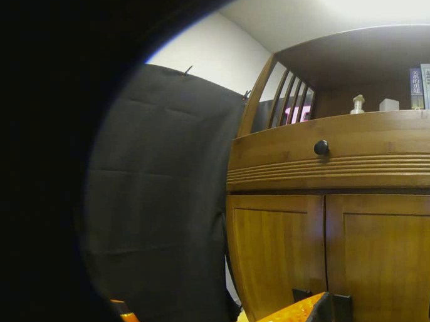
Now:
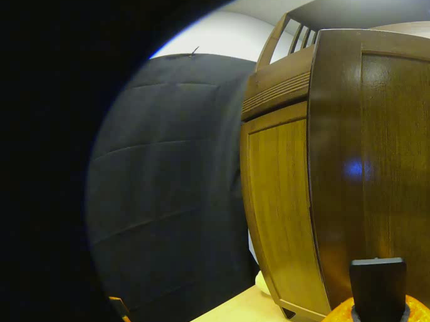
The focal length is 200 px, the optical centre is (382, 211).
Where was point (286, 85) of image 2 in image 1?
[266, 170]
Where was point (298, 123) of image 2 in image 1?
[278, 215]
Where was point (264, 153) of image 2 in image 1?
[250, 227]
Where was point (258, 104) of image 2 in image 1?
[243, 181]
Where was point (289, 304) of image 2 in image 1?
out of view
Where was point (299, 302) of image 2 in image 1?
out of view
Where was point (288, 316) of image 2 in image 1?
out of view
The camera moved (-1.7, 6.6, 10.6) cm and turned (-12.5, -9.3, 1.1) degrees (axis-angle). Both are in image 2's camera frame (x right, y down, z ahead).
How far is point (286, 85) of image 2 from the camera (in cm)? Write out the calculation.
Match in image 1: (266, 170)
Lens distortion: too large to triangulate
Estimated depth ≈ 22.4 cm
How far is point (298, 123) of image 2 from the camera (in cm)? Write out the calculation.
Match in image 1: (278, 215)
Lens distortion: too large to triangulate
Estimated depth ≈ 23.0 cm
